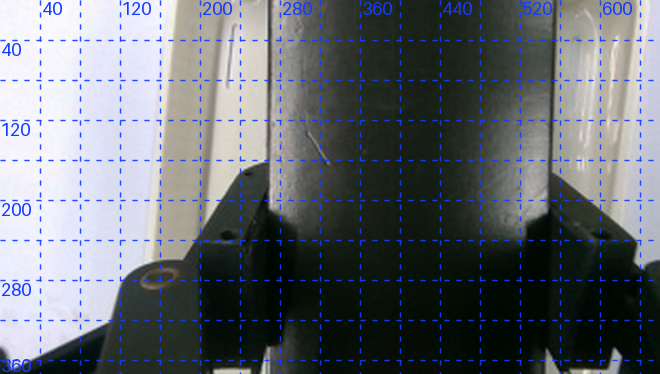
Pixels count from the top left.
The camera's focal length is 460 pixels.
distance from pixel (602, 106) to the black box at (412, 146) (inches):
6.7
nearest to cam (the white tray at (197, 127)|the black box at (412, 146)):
black box
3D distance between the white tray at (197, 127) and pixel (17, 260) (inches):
6.1
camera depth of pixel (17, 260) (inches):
11.6
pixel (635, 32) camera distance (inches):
6.8
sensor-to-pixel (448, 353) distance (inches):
3.2
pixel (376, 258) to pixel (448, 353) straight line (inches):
0.8
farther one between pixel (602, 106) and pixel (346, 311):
pixel (602, 106)
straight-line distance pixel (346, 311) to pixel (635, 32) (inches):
6.6
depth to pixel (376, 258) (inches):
3.2
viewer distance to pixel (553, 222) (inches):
3.1
